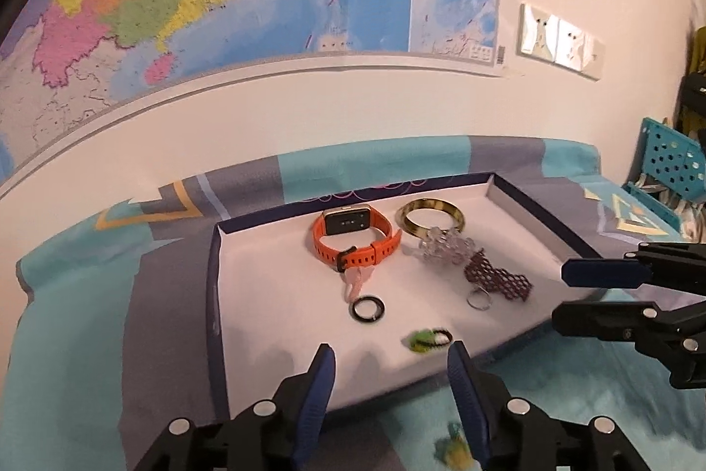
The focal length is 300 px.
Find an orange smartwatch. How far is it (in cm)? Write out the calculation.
Pixel: (345, 219)
Edge pixels: (314, 246), (392, 228)
Apparent size = sqrt((392 - 314)**2 + (246 - 228)**2) = 80 px
True size ~ 6.9 cm
Distance from the camera = focal length * true size / apparent size = 300 * 6.9 / 80 = 25.9 cm
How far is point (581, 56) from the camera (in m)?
0.352
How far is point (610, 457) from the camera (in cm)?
4.9
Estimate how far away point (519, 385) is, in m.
0.168
